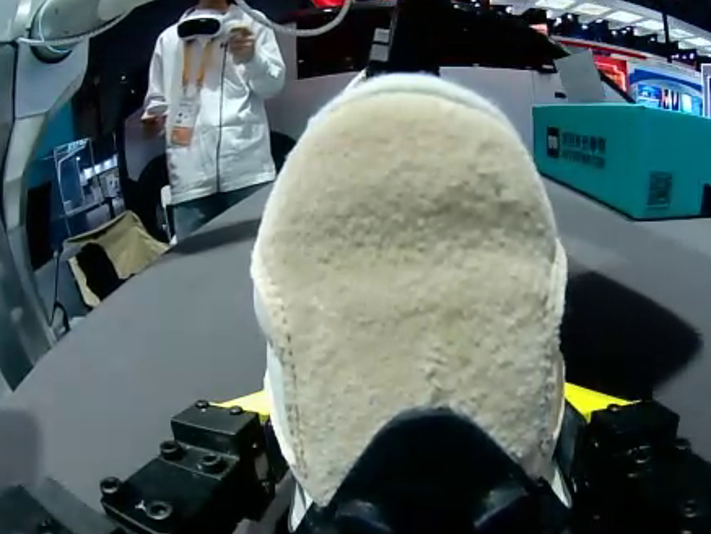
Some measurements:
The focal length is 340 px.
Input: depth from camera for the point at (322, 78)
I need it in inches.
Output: 90.7 in from the camera.
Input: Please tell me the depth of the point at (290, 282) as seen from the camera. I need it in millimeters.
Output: Approximately 70 mm.
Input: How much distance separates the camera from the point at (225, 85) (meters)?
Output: Around 0.981 m.
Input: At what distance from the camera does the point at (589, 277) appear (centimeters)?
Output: Estimated at 21.5 cm.
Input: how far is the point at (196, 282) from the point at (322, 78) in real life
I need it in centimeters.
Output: They're about 242.7 cm apart.
